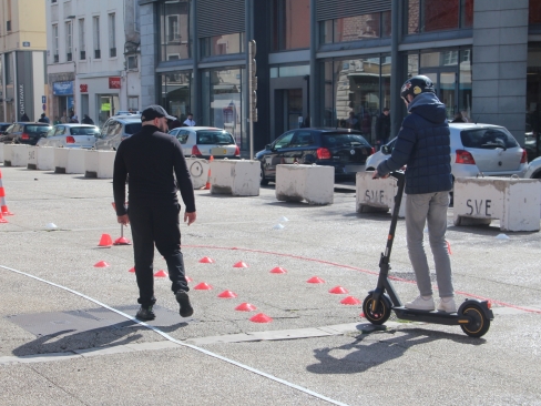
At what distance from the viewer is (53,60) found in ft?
187

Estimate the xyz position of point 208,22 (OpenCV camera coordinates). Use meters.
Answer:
(-2.60, -7.60, 37.54)

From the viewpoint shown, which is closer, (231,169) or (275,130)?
(231,169)

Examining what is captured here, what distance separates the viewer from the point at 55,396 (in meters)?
5.41

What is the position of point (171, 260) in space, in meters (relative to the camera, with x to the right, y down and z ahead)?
(-0.82, 0.47, 7.32)

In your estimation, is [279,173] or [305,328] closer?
[305,328]

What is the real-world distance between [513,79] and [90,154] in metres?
11.9

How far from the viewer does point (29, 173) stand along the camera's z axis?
2759cm

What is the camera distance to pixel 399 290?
29.2ft

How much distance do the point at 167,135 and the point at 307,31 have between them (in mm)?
26415

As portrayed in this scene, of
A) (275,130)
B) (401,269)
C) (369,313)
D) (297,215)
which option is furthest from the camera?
(275,130)

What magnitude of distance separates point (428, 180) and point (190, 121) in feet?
92.3

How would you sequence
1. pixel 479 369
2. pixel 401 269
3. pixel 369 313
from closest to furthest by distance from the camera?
pixel 479 369 → pixel 369 313 → pixel 401 269

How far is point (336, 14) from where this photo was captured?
100 ft

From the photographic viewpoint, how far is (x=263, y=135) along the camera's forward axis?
35599mm

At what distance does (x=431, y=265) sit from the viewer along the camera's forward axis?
10.7 metres

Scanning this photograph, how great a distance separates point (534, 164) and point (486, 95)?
8.67 metres

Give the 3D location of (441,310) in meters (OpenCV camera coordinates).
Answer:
(1.37, 0.86, 7.17)

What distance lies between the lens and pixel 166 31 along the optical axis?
40885 mm

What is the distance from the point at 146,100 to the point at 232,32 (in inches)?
344

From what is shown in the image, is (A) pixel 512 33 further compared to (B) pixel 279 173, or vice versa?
(A) pixel 512 33

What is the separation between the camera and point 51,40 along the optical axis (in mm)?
56731

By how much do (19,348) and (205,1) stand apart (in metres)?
32.6
